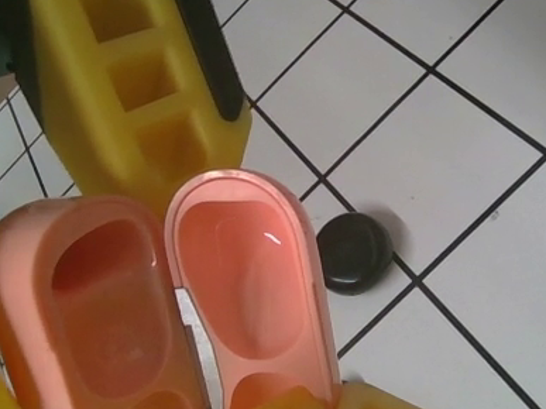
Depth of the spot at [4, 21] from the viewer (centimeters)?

11.6 cm.

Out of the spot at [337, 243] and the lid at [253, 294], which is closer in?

The lid at [253, 294].

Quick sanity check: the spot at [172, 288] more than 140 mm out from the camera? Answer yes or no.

No.

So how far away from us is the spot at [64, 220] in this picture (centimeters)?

7.9 cm.

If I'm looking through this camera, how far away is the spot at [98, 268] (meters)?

0.084 m.

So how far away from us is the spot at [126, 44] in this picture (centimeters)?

8.9 cm.

